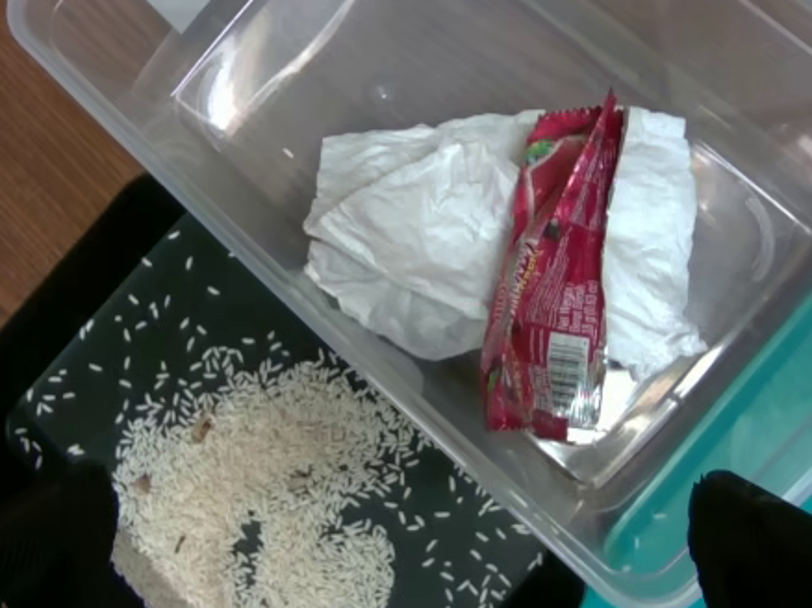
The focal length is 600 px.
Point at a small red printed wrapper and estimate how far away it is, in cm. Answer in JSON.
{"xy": [542, 369], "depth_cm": 23.7}
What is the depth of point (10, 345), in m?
0.285
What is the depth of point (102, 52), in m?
0.265
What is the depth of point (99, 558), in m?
0.091
